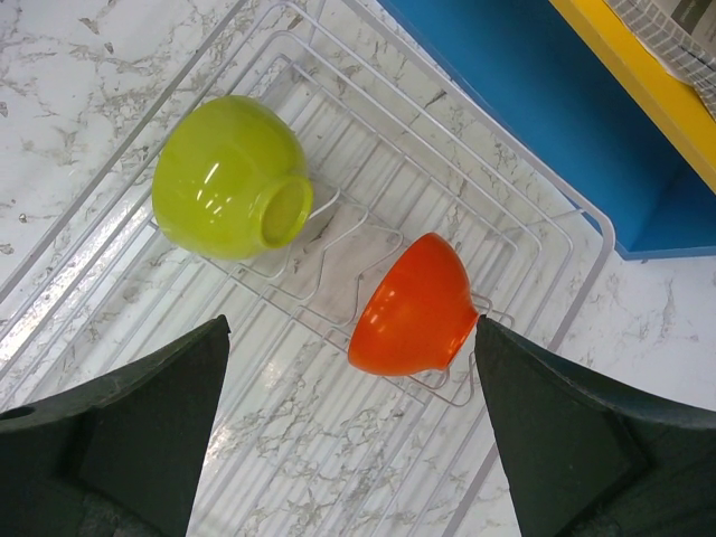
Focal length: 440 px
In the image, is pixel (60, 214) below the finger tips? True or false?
false
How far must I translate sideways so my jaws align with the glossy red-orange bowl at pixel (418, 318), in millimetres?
right: 42 millimetres
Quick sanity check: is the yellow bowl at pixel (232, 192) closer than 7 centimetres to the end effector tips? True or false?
false
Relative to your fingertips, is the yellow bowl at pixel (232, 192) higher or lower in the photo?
higher
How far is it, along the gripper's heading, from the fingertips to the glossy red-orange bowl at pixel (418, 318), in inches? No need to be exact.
3 inches
